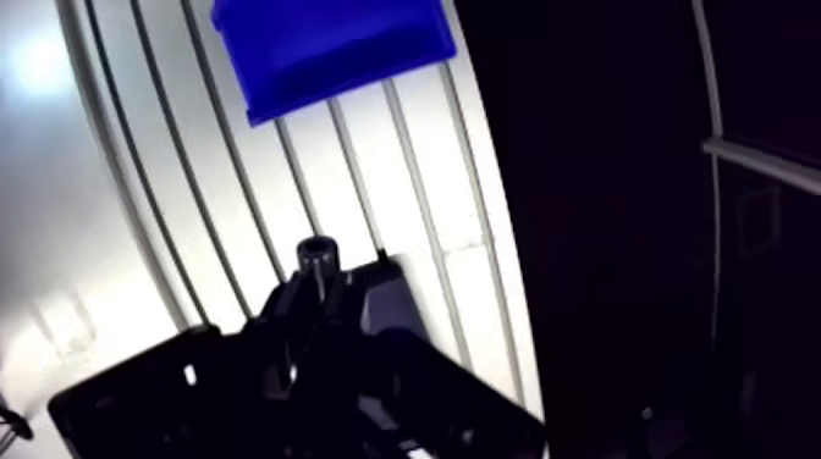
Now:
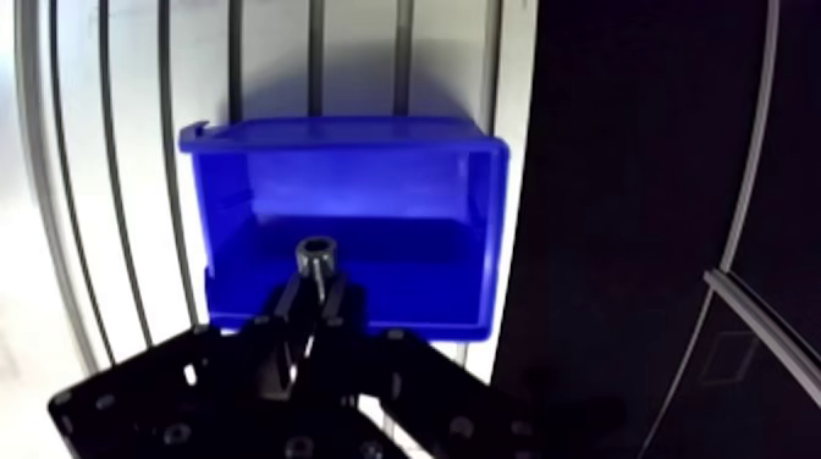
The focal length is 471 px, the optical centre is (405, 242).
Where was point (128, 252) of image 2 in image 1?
[180, 153]
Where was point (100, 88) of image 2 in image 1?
[138, 34]
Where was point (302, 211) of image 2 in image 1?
[307, 57]
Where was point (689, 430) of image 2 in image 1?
[749, 305]
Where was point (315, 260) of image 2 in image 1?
moved
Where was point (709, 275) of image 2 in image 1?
[706, 145]
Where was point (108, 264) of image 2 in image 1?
[165, 170]
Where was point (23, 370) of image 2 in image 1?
[100, 328]
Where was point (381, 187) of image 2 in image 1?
[356, 20]
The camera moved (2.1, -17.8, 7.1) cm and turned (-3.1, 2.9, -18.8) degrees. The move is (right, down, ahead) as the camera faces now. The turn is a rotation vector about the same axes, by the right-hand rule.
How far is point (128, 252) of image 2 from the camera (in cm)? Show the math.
Match in image 1: (180, 153)
Lens distortion: too large to triangulate
Estimated depth: about 31.0 cm
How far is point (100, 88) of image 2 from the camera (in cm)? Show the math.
Match in image 1: (138, 34)
Lens distortion: too large to triangulate
Estimated depth: about 25.6 cm
